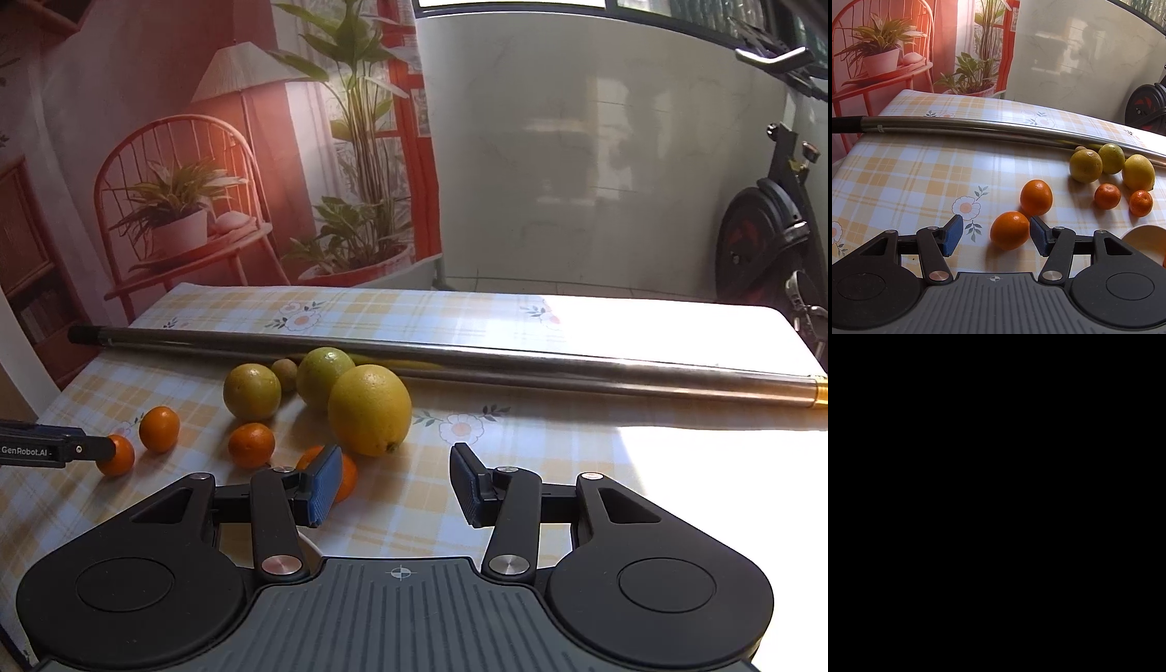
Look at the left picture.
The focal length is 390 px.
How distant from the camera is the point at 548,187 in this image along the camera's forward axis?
1121mm

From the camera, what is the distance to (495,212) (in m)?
1.225

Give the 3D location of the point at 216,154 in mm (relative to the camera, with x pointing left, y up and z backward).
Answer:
(412, 472, -723)

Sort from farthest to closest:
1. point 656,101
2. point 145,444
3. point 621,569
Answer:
point 656,101 → point 145,444 → point 621,569

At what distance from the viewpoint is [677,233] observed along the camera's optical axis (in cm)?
104.4

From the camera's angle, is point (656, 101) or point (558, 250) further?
point (558, 250)

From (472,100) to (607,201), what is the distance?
55.7 cm

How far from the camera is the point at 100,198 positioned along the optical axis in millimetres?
624

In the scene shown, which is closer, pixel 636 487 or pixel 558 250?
pixel 636 487

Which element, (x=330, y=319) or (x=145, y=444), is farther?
(x=330, y=319)

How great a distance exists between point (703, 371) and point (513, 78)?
1.130m

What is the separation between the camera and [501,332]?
346mm

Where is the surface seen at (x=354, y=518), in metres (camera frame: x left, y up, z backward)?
(0.026, -0.096, -0.221)

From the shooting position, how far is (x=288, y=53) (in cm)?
66.0

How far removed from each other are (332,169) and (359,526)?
899 millimetres

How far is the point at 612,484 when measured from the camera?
0.266ft

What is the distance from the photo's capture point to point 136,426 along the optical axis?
0.310 metres

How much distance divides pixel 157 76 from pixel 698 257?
5.625 feet

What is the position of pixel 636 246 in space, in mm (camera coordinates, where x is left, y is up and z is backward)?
(-849, 405, -1137)

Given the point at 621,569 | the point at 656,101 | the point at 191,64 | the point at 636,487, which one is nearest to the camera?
the point at 621,569

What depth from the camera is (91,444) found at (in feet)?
0.721

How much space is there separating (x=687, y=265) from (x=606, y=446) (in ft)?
4.334

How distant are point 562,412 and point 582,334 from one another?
10.6cm
